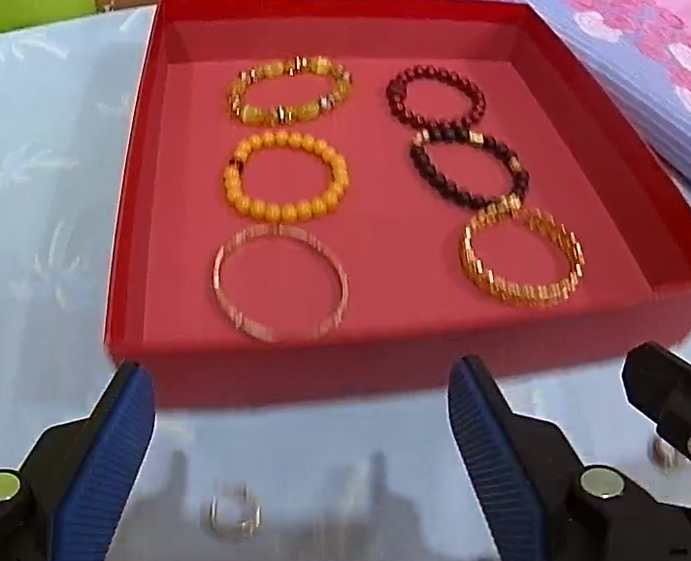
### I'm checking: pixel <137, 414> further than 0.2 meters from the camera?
no

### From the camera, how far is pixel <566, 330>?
Maybe 20.6 centimeters.

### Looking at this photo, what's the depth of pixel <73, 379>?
21.4 centimeters.

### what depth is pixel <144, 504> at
Approximately 18.9 centimeters.

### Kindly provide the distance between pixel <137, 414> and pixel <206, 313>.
That's roughly 13.4 centimeters.

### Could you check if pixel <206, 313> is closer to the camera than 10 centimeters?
no

